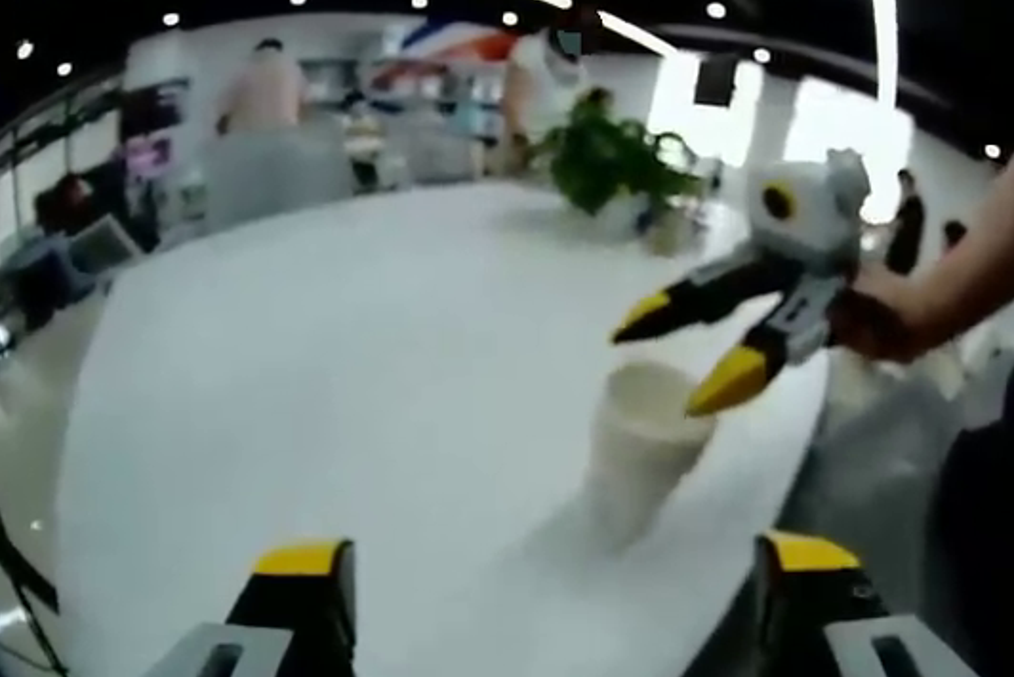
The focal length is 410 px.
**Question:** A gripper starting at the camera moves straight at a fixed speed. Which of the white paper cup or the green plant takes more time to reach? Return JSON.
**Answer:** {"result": "the green plant"}

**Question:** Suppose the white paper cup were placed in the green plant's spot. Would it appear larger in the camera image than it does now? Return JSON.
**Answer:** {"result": "no"}

